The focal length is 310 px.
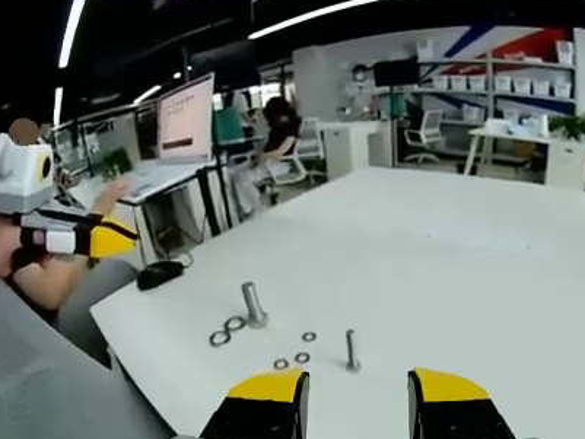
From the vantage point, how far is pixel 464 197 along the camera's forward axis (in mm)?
825

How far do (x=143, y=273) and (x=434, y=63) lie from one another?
18.252 feet

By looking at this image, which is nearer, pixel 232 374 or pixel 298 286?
pixel 232 374

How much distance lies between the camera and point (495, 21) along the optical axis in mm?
3573

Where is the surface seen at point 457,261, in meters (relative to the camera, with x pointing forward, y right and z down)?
(0.503, 0.300, 0.077)

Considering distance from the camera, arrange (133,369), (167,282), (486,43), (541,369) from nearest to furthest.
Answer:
(541,369) < (133,369) < (167,282) < (486,43)

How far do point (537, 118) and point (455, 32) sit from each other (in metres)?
2.916

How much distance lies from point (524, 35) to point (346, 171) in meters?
3.960

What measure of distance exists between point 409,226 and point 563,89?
488.4 centimetres

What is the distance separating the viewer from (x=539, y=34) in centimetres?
310.9

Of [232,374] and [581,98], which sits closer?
[232,374]

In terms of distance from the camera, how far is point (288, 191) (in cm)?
345.3

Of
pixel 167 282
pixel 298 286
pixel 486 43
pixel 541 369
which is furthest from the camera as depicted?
pixel 486 43

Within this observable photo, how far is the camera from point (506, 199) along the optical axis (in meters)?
0.766

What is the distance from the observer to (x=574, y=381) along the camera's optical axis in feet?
0.659

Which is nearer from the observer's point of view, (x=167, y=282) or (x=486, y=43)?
(x=167, y=282)

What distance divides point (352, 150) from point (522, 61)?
3357mm

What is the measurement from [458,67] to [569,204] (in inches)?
189.30

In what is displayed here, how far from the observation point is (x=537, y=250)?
18.73 inches

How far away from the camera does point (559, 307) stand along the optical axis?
319 mm

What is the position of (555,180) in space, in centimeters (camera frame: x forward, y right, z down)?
(199.2, 230.3, -39.9)

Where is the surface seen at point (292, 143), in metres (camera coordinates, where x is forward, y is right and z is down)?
(2.557, -0.011, -0.641)

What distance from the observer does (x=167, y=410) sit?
11.76 inches
